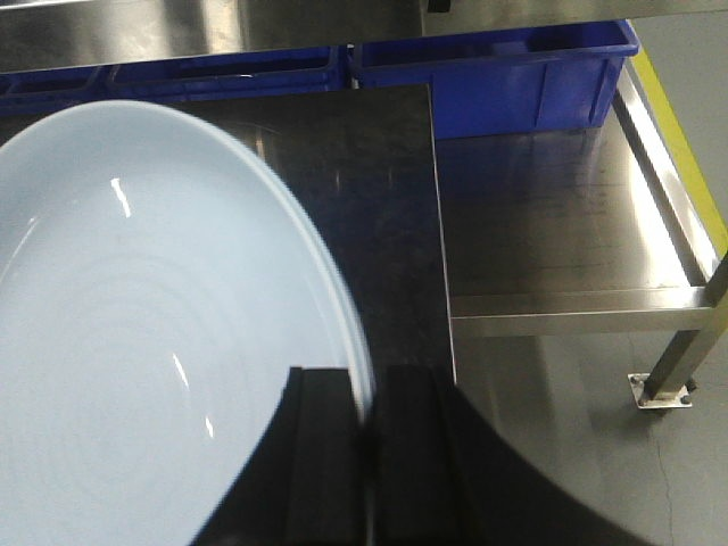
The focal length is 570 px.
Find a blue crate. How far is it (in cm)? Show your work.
Pixel: (152, 82)
Edge pixels: (107, 85), (345, 67)
Size in the image = sqrt((345 - 107)^2 + (85 - 67)^2) = 239 px
Real size: about 40.4 cm
Depth = focal length * real size / size in the image = 570 * 40.4 / 239 = 96.4 cm
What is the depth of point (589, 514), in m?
0.071
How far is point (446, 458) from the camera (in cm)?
8.8
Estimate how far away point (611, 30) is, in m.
0.996
